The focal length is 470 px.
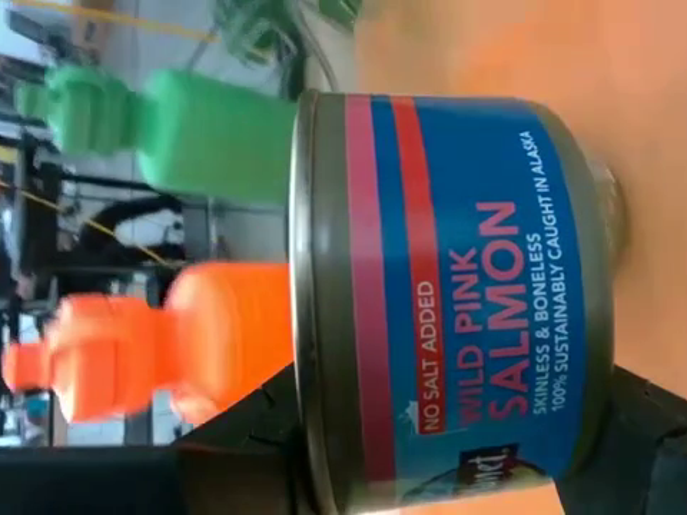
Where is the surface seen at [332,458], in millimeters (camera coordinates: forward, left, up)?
(66, 1, -29)

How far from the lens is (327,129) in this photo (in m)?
0.07

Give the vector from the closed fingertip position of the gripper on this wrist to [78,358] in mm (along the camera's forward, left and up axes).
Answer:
(58, 111, -14)

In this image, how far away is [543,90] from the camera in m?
0.22

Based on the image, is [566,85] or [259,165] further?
[259,165]

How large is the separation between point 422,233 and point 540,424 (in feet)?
0.11

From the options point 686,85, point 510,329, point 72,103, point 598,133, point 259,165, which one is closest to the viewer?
point 510,329

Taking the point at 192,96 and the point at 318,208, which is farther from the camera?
the point at 192,96

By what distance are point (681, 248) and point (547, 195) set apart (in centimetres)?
14.1

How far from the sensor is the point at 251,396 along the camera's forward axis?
0.242 feet

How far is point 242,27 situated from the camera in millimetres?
288

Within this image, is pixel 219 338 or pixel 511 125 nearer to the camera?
pixel 511 125

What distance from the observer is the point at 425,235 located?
0.214ft

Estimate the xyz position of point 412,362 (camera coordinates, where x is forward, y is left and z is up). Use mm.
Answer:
(63, -10, -15)

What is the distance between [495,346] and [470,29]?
0.25 m

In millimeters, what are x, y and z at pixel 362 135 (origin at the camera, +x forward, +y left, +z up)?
(73, -3, 19)

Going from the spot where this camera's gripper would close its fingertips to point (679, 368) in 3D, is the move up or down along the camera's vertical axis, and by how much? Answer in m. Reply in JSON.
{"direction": "down", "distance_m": 0.023}

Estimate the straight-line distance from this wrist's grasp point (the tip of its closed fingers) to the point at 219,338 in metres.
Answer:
0.10

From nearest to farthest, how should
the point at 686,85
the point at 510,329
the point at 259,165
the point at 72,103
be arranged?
the point at 510,329 → the point at 686,85 → the point at 72,103 → the point at 259,165

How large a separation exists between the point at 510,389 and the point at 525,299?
0.52 inches

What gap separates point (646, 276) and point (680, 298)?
1.5cm

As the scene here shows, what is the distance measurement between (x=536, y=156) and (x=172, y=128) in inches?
9.00

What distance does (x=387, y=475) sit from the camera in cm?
6.9

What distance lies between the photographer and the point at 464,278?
0.211 feet

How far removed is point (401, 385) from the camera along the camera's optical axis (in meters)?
0.06

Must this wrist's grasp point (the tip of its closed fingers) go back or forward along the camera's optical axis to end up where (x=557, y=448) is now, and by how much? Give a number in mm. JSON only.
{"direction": "back", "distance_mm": 39}

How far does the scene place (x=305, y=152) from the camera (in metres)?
0.07
